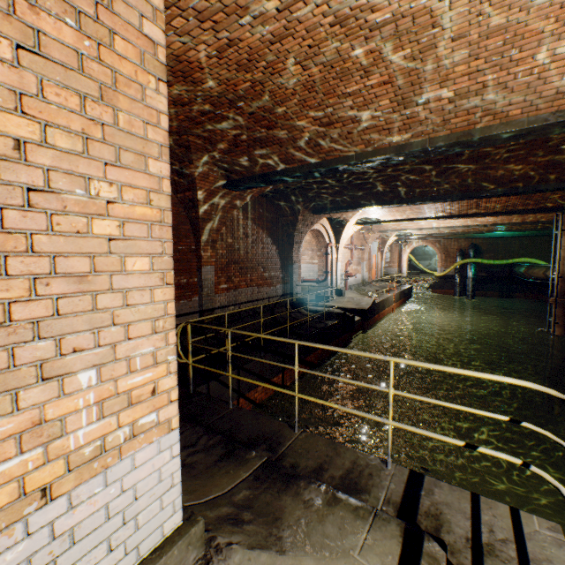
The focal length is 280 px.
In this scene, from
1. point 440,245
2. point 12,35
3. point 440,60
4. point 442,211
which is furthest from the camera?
point 440,245

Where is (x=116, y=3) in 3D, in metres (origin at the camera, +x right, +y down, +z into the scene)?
(-0.82, -1.39, 1.40)

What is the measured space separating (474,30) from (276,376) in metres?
7.42

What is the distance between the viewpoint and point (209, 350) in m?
7.17

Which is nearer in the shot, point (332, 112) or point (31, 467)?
point (31, 467)

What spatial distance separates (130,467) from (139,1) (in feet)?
8.23

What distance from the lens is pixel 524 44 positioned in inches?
119

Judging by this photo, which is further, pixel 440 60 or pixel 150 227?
pixel 440 60

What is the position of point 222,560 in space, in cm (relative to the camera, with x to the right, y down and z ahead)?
(-40, 184, 187)

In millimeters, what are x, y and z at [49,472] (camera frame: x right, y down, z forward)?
(-1030, 842, 1251)

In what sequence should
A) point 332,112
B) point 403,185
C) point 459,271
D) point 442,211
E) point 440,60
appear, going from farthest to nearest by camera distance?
point 459,271, point 442,211, point 403,185, point 332,112, point 440,60

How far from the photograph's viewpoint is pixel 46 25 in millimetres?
1179

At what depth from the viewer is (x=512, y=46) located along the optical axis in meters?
3.06

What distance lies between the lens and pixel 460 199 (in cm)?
897

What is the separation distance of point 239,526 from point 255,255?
863 centimetres

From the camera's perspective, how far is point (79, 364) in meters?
1.33

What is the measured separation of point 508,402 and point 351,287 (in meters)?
10.4

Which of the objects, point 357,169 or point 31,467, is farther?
point 357,169

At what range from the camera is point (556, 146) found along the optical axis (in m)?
5.92

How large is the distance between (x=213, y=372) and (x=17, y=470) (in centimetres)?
509

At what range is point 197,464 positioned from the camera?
3129 mm

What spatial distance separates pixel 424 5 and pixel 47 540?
4609 mm

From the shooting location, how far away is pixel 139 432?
5.22ft
